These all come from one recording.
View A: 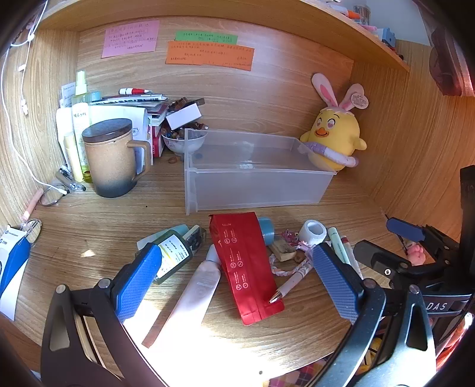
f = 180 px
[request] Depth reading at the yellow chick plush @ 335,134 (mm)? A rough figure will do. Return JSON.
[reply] {"value_mm": 376}
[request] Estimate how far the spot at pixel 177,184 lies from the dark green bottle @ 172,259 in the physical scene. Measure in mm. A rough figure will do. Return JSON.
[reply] {"value_mm": 184}
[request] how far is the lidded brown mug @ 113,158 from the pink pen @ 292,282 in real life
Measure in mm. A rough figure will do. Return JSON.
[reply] {"value_mm": 301}
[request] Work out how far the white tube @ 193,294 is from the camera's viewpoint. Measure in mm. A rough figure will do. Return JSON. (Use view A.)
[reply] {"value_mm": 159}
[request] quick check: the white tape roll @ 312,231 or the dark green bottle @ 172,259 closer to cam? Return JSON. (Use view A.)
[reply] {"value": "dark green bottle"}
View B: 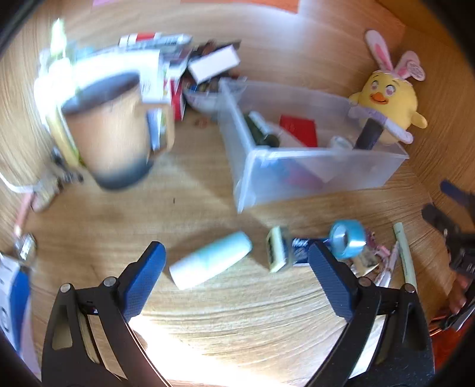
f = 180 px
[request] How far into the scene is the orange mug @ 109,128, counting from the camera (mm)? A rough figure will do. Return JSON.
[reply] {"value_mm": 123}
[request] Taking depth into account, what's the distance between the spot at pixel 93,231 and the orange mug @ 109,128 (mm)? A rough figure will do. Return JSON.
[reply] {"value_mm": 110}
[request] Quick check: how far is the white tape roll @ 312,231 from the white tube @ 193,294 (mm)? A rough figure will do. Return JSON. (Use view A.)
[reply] {"value_mm": 171}
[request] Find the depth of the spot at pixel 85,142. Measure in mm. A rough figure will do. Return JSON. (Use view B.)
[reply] {"value_mm": 119}
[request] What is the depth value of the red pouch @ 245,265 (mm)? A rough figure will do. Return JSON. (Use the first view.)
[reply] {"value_mm": 177}
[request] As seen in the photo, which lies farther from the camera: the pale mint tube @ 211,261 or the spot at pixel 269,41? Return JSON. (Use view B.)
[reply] {"value": "spot at pixel 269,41"}
